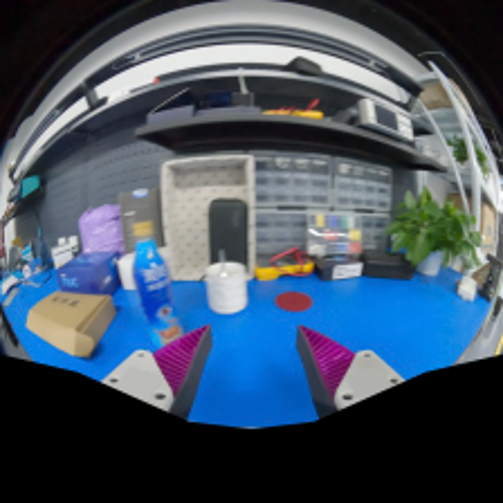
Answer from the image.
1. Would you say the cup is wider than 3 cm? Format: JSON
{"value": true}
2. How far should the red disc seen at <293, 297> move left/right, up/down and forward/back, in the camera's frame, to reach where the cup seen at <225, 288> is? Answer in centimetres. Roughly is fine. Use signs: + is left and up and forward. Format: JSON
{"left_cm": 15, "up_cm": 4, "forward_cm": -8}
